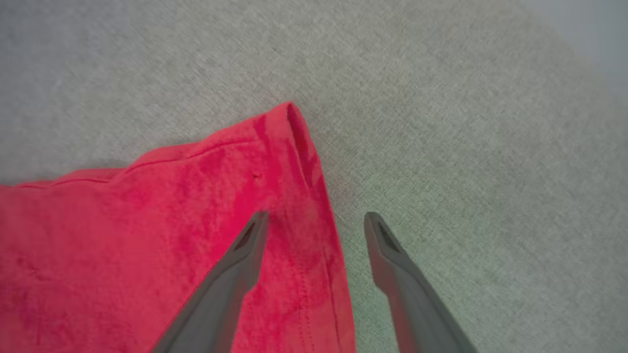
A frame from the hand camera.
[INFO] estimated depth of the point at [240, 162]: 11.8 cm
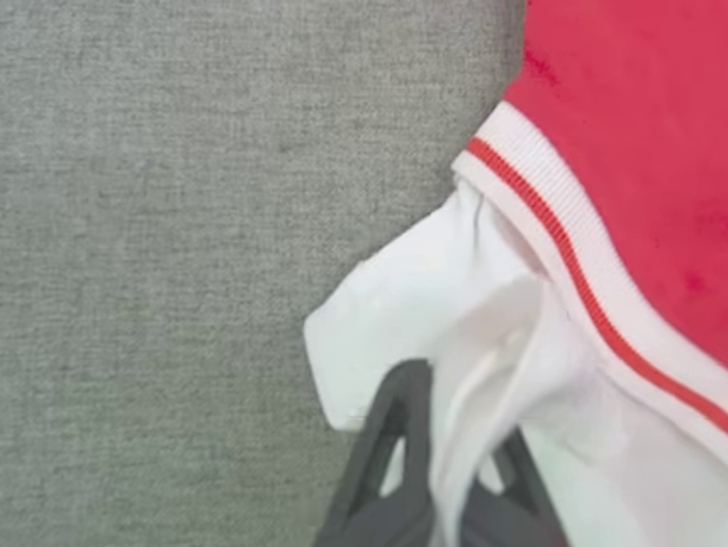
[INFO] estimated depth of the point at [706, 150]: 17.1 cm
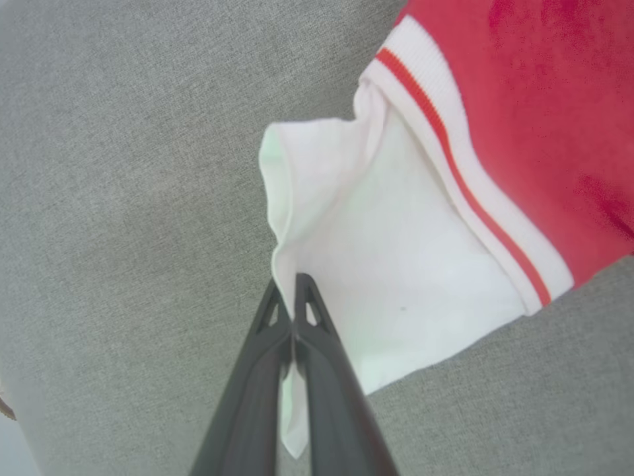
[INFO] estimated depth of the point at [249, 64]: 16.4 cm
